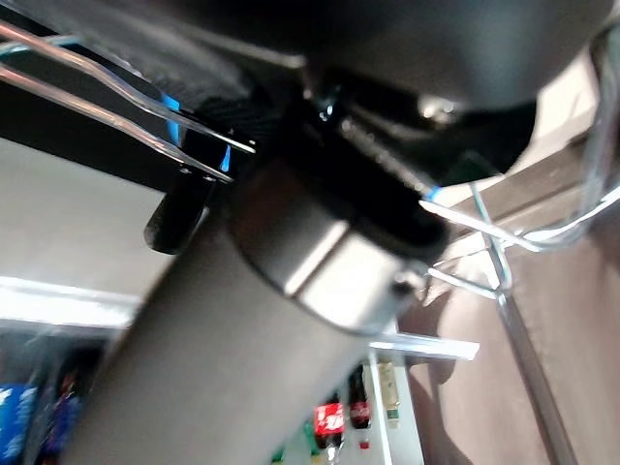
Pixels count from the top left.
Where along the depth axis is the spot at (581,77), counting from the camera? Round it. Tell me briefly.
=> It's 77 centimetres away.
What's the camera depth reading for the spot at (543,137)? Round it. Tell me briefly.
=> Maybe 96 centimetres.
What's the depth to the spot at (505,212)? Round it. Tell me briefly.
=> About 104 centimetres from the camera.
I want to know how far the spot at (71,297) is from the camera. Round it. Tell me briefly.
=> It's about 36 centimetres away.
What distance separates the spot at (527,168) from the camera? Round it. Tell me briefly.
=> 102 centimetres from the camera.
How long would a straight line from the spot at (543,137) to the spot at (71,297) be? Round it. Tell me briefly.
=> approx 128 centimetres
